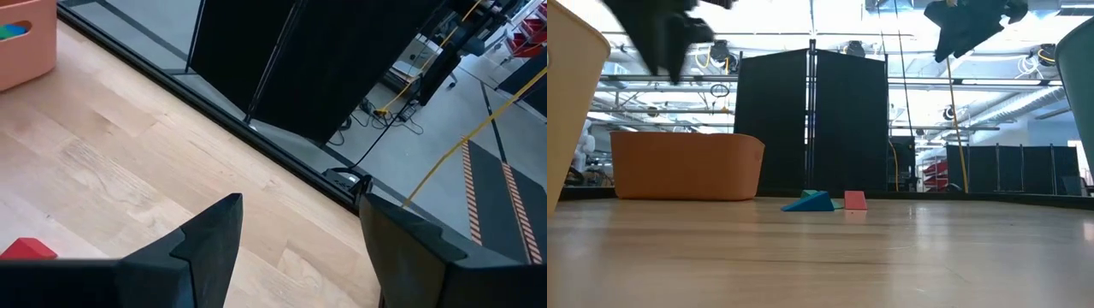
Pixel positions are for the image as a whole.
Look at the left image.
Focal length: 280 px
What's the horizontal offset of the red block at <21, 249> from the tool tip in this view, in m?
Left 0.248 m.
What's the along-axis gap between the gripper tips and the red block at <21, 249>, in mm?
112 mm.
